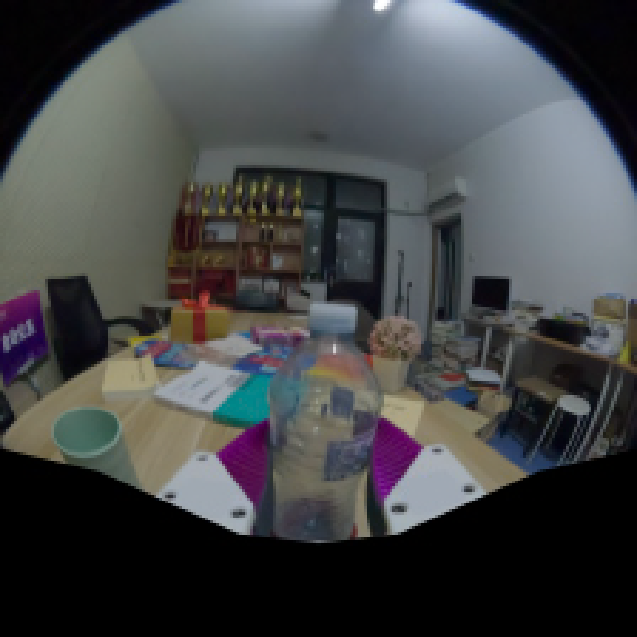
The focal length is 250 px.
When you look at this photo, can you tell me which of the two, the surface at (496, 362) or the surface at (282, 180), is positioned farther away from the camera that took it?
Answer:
surface at (282, 180)
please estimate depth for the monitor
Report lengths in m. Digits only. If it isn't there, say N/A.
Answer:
2.26
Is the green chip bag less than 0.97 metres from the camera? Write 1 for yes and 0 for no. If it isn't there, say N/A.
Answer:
N/A
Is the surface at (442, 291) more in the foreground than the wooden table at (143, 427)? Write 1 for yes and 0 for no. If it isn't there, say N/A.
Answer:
0
